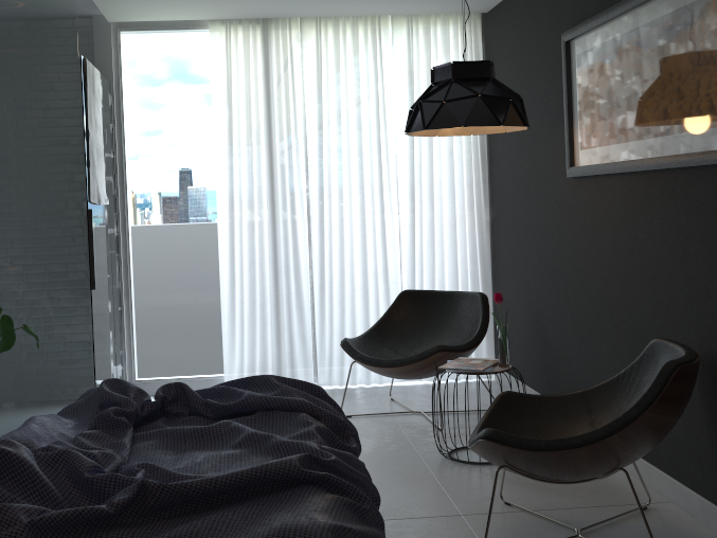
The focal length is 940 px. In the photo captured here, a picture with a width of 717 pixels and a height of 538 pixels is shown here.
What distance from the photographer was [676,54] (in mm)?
3584

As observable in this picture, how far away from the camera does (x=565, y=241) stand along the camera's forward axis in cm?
495

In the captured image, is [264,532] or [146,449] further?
[146,449]

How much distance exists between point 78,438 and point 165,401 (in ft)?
1.27

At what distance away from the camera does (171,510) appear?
2.32m

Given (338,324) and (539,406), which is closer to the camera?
(539,406)

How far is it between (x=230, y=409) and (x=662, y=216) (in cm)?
192

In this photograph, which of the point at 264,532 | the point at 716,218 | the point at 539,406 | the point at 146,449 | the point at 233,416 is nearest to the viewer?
the point at 264,532

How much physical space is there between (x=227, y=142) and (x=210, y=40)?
680mm

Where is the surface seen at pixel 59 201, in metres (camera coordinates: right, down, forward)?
(-1.61, -0.36, 4.96)

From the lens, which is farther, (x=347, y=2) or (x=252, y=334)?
(x=252, y=334)

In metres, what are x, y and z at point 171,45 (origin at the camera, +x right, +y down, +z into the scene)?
(-1.26, -1.51, 6.19)

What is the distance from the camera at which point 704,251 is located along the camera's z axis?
3.47 metres

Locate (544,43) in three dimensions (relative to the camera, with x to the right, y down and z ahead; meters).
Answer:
(1.01, -1.22, 5.10)

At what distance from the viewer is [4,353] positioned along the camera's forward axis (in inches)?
196

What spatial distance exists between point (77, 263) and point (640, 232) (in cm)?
288

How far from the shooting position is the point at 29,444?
2.60 m

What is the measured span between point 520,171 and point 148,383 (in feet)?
9.23

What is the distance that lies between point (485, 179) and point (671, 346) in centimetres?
301

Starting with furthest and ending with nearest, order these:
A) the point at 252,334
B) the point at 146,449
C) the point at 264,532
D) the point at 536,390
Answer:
1. the point at 252,334
2. the point at 536,390
3. the point at 146,449
4. the point at 264,532

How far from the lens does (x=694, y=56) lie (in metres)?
3.45

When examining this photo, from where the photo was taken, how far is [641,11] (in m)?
3.86

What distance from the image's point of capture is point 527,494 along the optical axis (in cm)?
401
